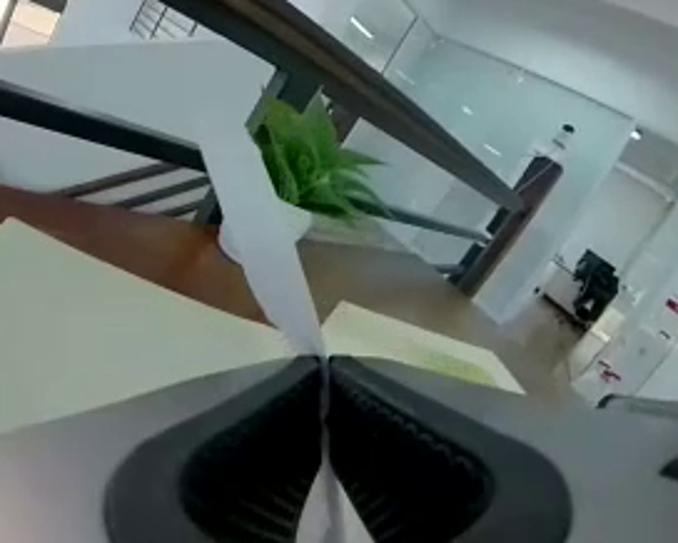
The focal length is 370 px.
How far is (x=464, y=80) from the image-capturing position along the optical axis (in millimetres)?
3731

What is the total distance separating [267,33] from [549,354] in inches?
161.90

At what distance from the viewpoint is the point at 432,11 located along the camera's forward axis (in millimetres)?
3591

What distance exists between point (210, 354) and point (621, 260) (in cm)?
462.4

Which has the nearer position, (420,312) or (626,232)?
(420,312)

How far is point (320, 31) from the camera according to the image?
1.353 ft

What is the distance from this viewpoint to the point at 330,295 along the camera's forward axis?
497 millimetres

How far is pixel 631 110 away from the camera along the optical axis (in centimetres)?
273.3

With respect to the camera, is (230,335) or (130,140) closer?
(230,335)

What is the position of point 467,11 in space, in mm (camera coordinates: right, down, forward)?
(1500, -2832, 3439)

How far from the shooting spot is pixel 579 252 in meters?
3.937

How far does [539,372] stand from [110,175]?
2099 mm

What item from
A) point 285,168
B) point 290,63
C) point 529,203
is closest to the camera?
point 285,168

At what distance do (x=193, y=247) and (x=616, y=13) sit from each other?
228.8 cm

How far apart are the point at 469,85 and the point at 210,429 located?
4426 millimetres

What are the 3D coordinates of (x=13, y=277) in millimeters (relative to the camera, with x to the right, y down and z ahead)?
(-224, 16, 215)

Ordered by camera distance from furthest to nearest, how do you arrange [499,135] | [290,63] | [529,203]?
[499,135]
[529,203]
[290,63]

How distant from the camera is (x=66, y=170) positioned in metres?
1.702

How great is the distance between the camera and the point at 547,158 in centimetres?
167.3

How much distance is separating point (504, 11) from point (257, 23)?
4.199 metres

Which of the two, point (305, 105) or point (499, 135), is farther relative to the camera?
point (499, 135)

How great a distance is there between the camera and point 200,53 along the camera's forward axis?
1694mm

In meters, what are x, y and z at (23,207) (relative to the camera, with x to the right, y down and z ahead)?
(-0.276, -0.042, 0.268)
